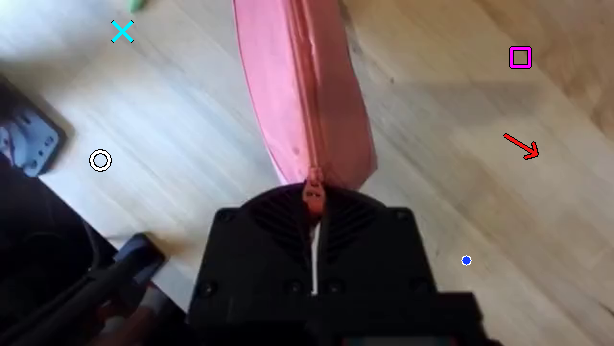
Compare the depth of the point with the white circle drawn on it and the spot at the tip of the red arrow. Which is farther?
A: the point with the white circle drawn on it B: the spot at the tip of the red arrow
A
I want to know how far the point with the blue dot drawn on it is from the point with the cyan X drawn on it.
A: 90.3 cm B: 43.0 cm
B
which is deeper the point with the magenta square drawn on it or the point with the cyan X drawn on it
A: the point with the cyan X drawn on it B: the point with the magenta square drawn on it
A
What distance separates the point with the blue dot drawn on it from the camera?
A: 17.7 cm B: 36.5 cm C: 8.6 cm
B
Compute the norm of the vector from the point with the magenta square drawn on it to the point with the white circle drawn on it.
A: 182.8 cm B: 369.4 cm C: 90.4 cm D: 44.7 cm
D
